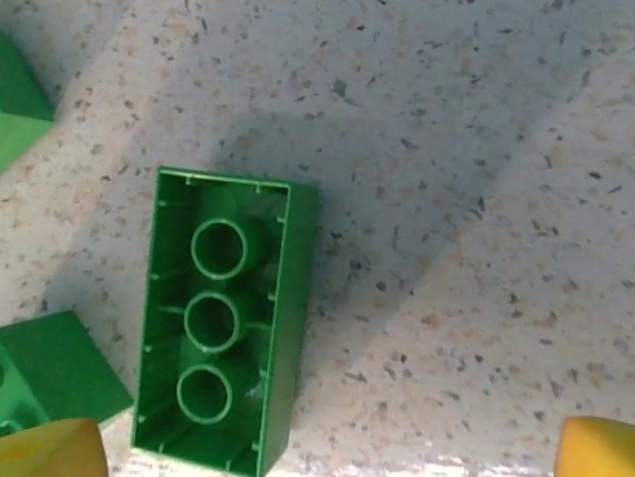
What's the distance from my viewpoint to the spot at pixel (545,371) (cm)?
Roughly 13.3 cm.
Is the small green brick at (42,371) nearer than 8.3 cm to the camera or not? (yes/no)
No.
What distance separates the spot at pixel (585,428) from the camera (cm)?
Roughly 8.5 cm.
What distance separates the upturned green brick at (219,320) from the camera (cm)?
Roughly 13.8 cm.
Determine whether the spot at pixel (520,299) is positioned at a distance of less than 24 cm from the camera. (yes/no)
Yes.
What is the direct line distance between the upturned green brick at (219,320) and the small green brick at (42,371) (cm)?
Roughly 4.4 cm.
